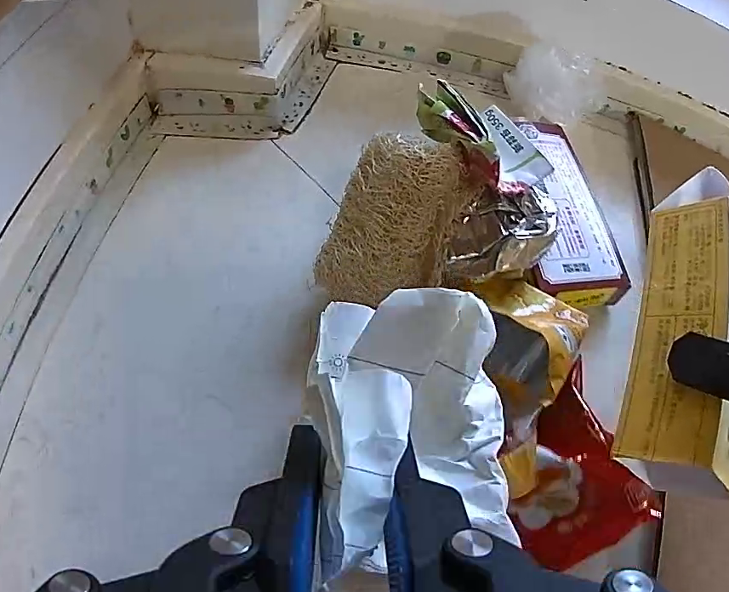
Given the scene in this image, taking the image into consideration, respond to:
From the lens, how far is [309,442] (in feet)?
0.353

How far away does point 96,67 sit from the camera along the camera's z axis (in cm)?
26.1

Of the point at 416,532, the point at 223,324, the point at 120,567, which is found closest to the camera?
the point at 416,532

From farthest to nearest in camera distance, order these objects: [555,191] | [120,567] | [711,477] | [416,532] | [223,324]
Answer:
[555,191]
[223,324]
[120,567]
[711,477]
[416,532]

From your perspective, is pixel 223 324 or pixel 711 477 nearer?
pixel 711 477

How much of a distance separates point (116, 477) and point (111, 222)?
0.146 metres

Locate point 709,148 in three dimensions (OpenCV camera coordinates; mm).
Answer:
(292, -125, 362)

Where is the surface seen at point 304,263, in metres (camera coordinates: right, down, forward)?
(-0.032, -0.017, 0.274)

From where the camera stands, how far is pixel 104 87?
27.5 cm

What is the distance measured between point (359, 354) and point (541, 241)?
0.146 m

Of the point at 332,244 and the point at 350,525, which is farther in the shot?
the point at 332,244

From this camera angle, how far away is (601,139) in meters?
0.358

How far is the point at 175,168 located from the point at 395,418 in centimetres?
24.8

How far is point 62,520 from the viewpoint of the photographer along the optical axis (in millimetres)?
193

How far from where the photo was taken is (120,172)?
0.293 metres

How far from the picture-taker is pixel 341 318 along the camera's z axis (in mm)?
137

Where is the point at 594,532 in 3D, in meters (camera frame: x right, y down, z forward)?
(0.096, 0.097, 0.187)

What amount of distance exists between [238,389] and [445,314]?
138 mm

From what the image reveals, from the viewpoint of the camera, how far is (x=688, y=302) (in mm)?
180

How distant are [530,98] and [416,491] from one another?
30.3cm

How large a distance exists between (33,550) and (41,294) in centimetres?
13.3

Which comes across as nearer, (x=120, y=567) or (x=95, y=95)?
(x=120, y=567)

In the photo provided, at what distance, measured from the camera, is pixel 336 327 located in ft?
0.436
